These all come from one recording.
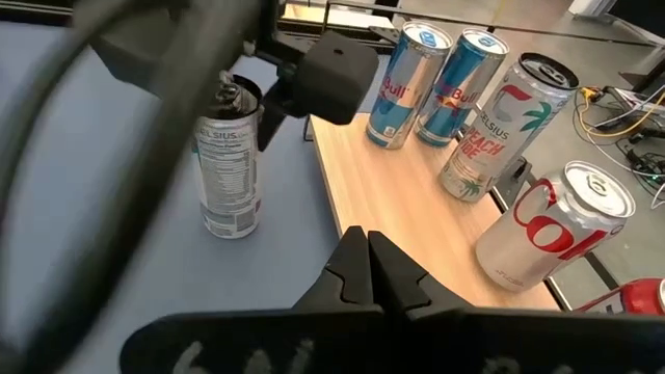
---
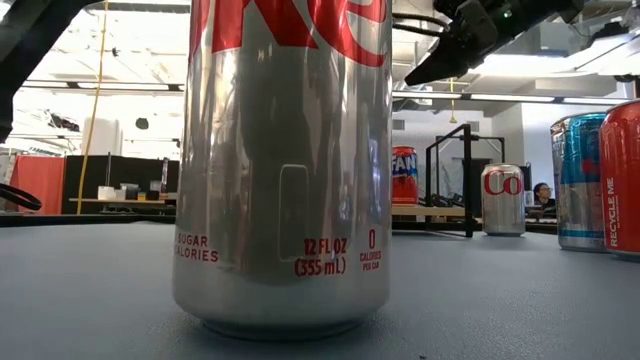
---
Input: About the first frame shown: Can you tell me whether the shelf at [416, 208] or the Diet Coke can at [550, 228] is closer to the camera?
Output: The Diet Coke can is closest.
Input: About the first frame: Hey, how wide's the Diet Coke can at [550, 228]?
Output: Probably around 2.5 inches.
